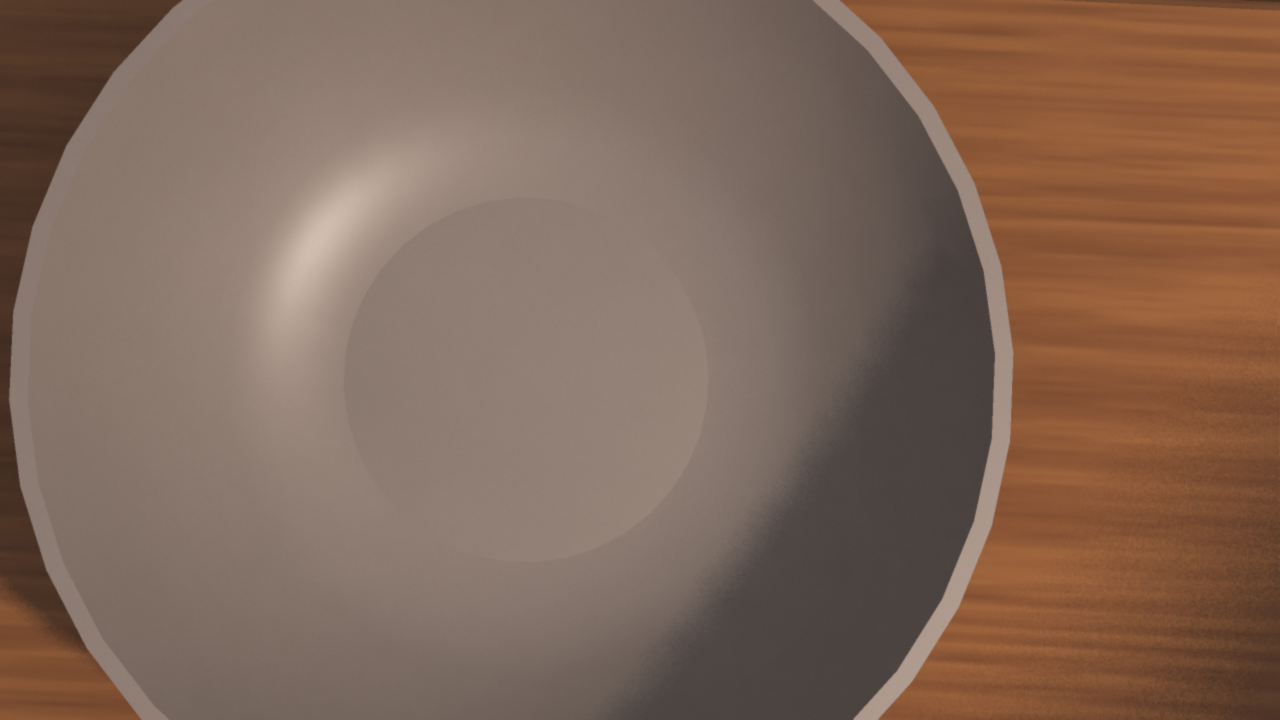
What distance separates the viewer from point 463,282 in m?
0.394

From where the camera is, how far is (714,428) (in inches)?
15.49

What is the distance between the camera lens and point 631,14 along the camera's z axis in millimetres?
373

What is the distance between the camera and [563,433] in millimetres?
394

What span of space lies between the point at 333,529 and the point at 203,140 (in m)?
0.076

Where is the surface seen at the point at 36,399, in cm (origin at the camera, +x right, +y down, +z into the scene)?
(-10.0, 0.7, 34.9)

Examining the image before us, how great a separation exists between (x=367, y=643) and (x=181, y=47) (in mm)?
111

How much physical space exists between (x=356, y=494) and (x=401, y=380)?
0.023 m

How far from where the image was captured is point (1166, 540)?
39.8 centimetres

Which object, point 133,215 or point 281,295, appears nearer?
point 133,215

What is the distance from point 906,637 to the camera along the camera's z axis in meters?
0.349

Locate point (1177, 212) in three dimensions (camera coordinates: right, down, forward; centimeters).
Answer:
(10.1, -2.8, 39.9)

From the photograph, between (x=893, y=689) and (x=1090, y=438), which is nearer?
(x=893, y=689)

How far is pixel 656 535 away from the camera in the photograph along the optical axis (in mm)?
393

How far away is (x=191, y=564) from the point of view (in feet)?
1.219

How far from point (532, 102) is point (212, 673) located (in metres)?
0.117
